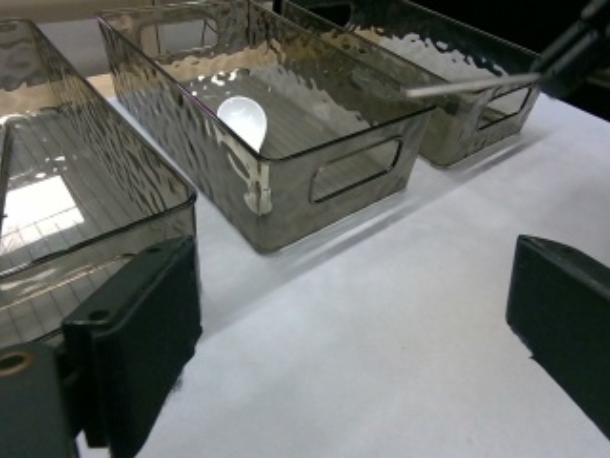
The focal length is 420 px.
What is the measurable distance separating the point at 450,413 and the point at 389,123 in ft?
0.58

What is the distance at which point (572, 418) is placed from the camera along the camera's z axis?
213 mm

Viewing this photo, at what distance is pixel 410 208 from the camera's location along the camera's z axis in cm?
33.0

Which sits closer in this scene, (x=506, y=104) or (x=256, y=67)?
(x=506, y=104)

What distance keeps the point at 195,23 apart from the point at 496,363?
1.327ft

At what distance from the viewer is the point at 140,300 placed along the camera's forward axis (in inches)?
2.76

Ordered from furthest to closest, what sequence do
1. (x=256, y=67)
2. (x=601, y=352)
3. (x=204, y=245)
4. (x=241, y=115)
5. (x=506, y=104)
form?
(x=256, y=67) > (x=506, y=104) > (x=241, y=115) > (x=204, y=245) > (x=601, y=352)

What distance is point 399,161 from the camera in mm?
311

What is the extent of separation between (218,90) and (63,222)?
22.3cm

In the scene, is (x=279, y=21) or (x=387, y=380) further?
(x=279, y=21)

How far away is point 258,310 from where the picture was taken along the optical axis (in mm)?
246

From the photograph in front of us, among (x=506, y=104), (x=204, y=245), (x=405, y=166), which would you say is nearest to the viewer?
(x=204, y=245)

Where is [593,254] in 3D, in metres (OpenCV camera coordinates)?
(0.225, 0.020, 0.310)

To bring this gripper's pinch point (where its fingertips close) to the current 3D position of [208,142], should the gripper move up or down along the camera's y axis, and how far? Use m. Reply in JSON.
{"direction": "up", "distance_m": 0.064}

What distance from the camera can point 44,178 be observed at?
307 millimetres

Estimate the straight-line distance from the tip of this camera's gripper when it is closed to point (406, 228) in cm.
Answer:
20.9

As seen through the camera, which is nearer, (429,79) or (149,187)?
(149,187)

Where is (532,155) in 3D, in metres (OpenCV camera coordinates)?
(0.234, -0.075, 0.413)

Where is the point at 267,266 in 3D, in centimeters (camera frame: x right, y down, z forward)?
(-2.4, 2.4, 27.1)

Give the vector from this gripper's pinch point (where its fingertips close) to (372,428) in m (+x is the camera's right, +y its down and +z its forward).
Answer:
(0.019, 0.090, 0.088)

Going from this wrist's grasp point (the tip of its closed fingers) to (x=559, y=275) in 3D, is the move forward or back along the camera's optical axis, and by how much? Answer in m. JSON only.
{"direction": "back", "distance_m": 0.037}

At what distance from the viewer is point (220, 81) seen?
0.45m

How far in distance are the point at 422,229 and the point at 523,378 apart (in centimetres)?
12.4

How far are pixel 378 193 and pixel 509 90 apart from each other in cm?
15.8

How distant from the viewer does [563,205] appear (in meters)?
0.35

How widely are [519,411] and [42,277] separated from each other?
23.5 centimetres

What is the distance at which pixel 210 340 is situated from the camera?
9.00 inches
